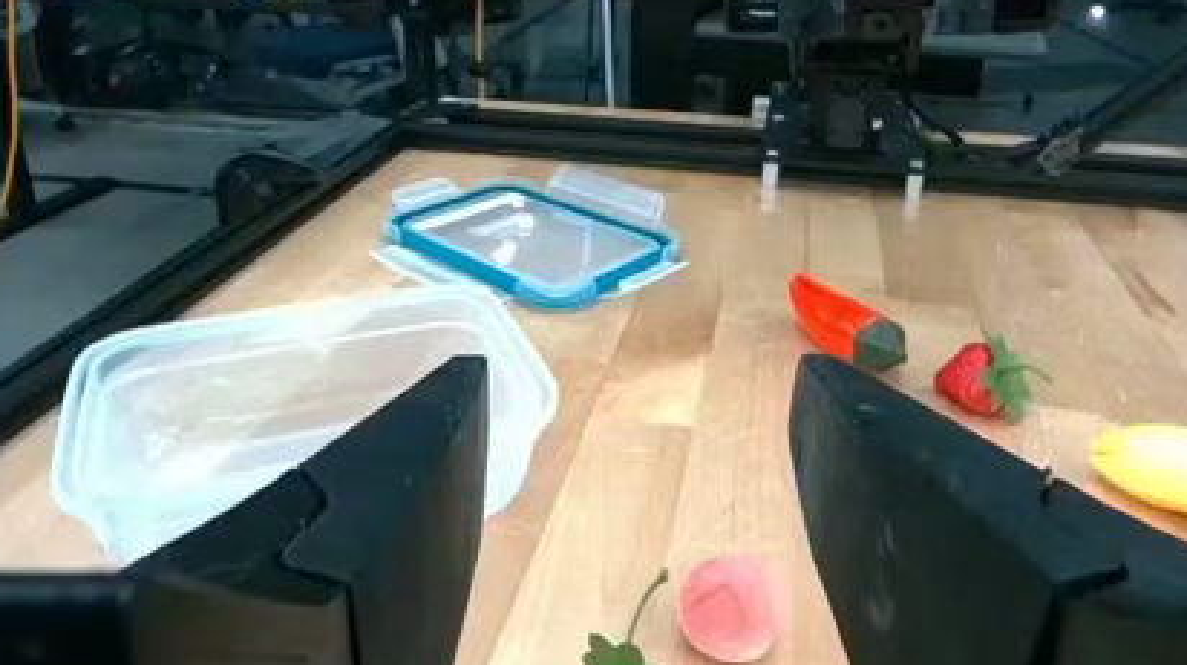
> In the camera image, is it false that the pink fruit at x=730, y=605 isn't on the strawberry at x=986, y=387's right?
No.
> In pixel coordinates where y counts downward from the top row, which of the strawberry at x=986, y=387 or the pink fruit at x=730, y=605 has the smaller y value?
The strawberry.
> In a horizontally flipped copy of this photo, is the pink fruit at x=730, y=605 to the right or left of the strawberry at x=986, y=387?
Right.
